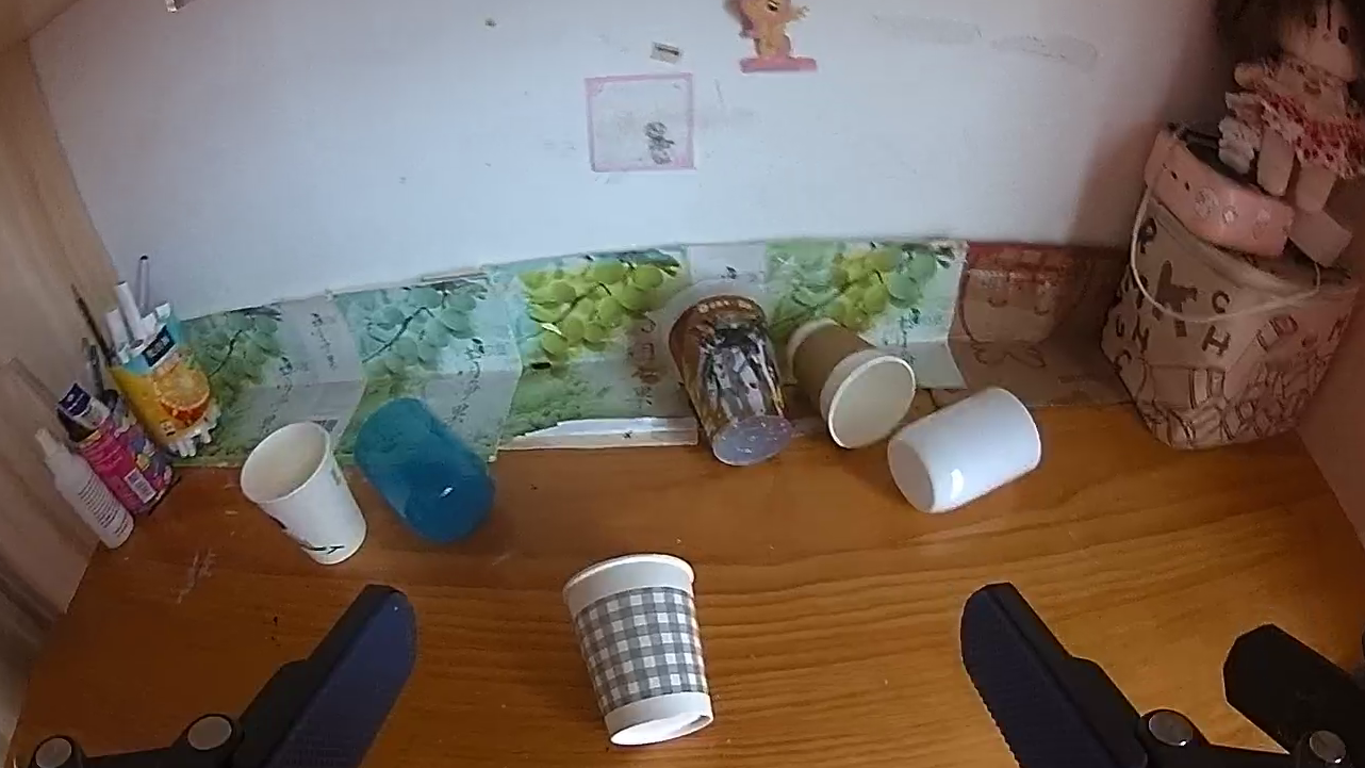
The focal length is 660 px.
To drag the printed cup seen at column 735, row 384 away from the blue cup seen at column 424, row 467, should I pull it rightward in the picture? Yes.
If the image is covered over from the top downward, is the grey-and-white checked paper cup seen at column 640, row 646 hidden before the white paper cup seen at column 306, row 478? No.
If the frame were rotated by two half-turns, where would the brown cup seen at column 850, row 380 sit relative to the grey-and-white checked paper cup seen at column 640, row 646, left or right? Right.
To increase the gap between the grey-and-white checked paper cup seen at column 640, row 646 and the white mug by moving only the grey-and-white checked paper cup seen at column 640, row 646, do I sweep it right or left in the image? Left.
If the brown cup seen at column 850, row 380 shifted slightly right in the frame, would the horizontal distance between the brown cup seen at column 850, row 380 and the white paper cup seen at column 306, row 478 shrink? No.
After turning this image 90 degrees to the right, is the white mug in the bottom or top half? Bottom.
